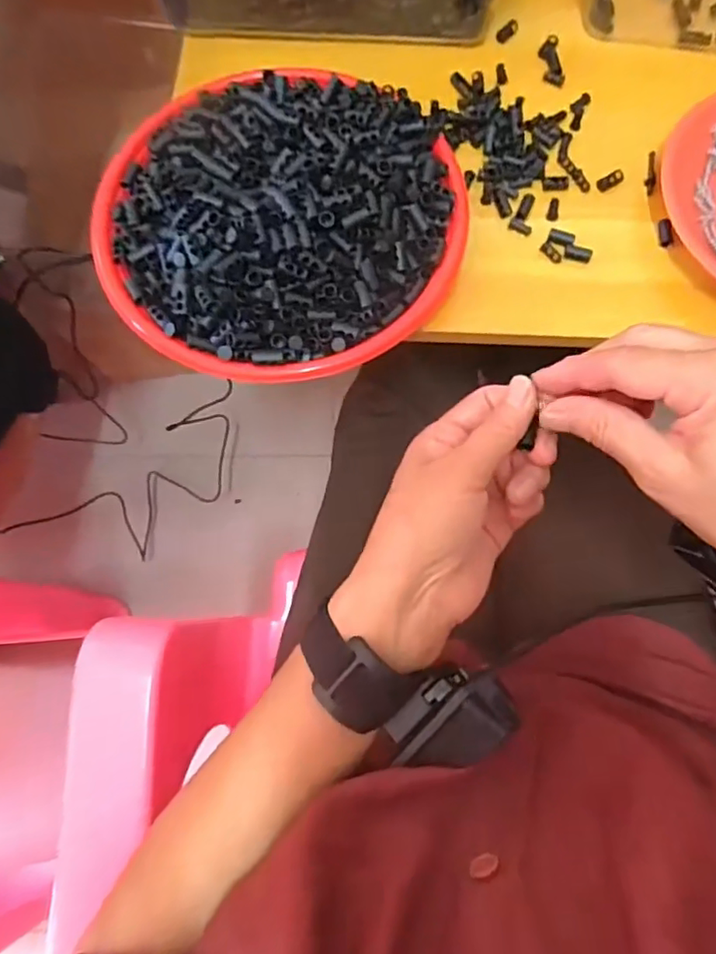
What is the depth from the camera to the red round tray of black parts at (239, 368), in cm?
39.5
